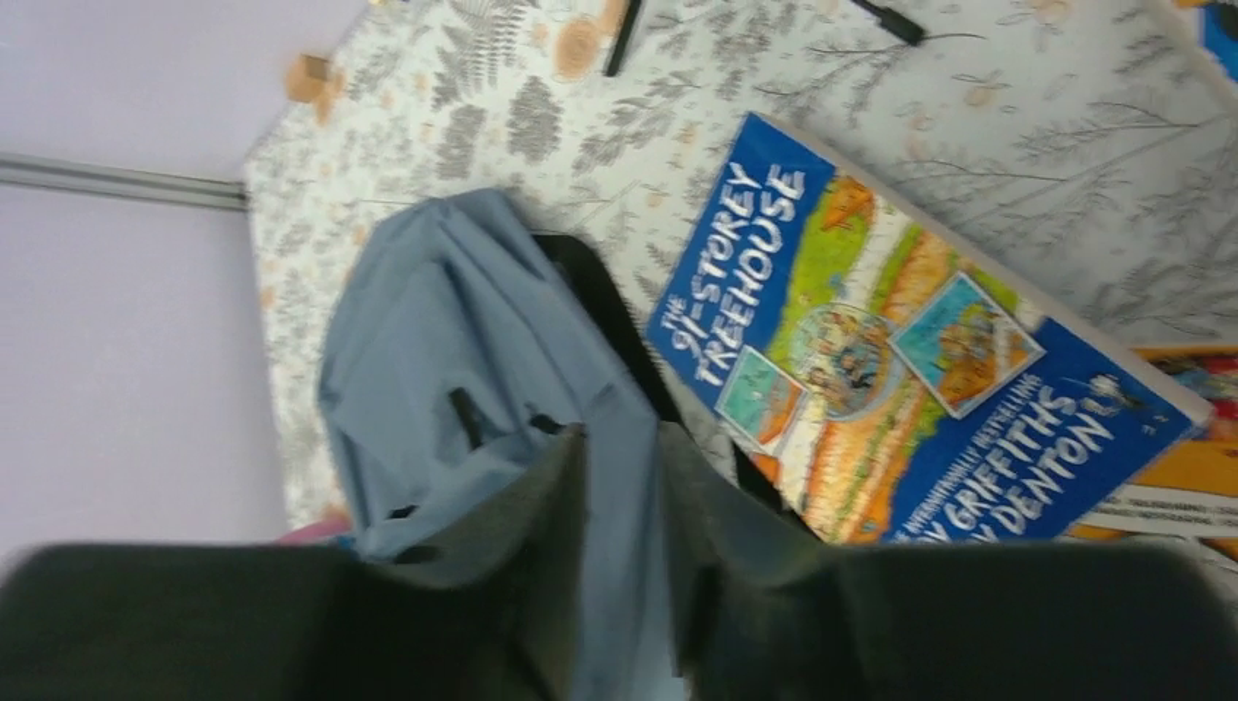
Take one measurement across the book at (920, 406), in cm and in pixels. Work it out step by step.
Real size ≈ 19.6 cm
Edge pixels: (685, 246), (1081, 515)
Size in pixels = √((1081 − 685)² + (515 − 246)²) = 479 px
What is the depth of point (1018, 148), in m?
0.257
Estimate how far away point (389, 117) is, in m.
0.581
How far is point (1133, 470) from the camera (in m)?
0.190
